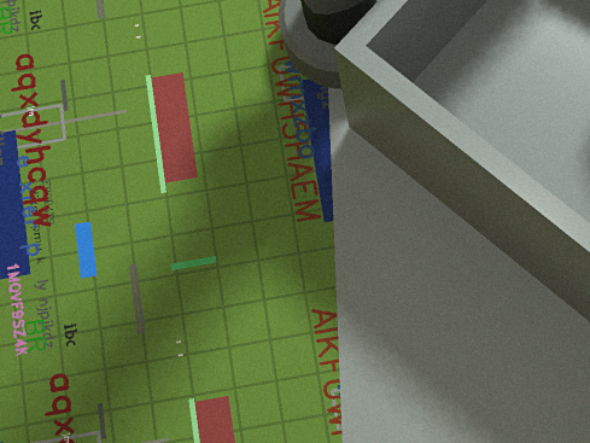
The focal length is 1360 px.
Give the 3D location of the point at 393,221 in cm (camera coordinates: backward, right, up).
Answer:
(-81.2, 5.9, 0.0)

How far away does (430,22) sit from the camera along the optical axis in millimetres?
778

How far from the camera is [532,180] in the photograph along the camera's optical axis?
0.686 metres

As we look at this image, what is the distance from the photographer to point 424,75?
833 millimetres

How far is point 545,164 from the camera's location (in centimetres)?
80.9

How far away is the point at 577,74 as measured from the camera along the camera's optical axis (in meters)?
0.823

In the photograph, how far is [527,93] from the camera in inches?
32.39

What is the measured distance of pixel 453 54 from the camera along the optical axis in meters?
0.834

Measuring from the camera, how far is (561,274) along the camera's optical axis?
0.745 meters

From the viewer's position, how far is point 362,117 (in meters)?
0.790
